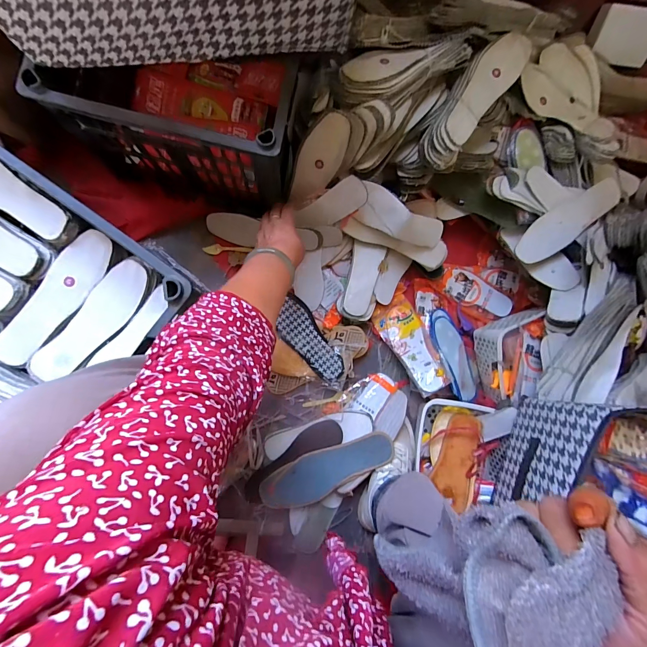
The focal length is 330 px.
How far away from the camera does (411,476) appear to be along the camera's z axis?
0.54 meters

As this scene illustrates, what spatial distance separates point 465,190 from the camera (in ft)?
2.26

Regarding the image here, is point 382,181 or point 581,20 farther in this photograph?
point 581,20

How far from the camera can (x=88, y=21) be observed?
36.6 cm

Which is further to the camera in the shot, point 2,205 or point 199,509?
point 2,205

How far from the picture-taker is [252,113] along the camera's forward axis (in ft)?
2.14

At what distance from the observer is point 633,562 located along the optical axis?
16.8cm

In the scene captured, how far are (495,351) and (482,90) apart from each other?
466 mm

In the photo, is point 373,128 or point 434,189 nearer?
point 373,128

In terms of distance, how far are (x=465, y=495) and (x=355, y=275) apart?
1.553 ft

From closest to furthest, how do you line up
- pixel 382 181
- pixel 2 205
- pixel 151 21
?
pixel 151 21 < pixel 2 205 < pixel 382 181

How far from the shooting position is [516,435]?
0.58m

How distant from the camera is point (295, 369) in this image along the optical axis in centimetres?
68.4

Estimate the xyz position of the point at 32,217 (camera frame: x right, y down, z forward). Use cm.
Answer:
(-44.1, -16.1, 50.3)

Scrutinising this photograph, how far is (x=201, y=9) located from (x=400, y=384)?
0.68 meters

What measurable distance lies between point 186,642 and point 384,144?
25.31 inches

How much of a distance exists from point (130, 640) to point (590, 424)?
21.57 inches

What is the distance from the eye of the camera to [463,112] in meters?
0.56

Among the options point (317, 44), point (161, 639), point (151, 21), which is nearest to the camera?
point (161, 639)

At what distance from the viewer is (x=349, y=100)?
0.54 meters

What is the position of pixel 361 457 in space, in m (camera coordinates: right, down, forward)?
(0.076, 0.264, 0.657)

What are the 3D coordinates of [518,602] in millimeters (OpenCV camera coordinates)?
(94, 135, 160)

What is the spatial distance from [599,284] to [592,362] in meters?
0.15
